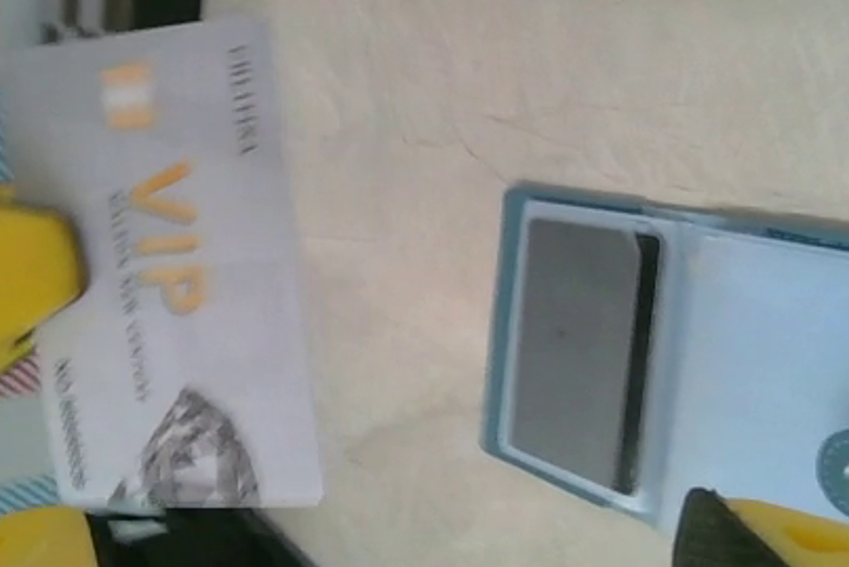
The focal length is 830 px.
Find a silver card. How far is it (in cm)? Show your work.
Pixel: (165, 296)
Edges: (130, 34), (196, 504)
Apparent span = sqrt((196 - 130)^2 + (504 - 34)^2) = 475 px
Real span ≈ 8.4 cm
Depth = focal length * real span / apparent span = 830 * 8.4 / 475 = 14.7 cm
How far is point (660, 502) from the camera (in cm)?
25.9
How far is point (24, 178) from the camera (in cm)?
15.1
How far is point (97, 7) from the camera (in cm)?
53.0
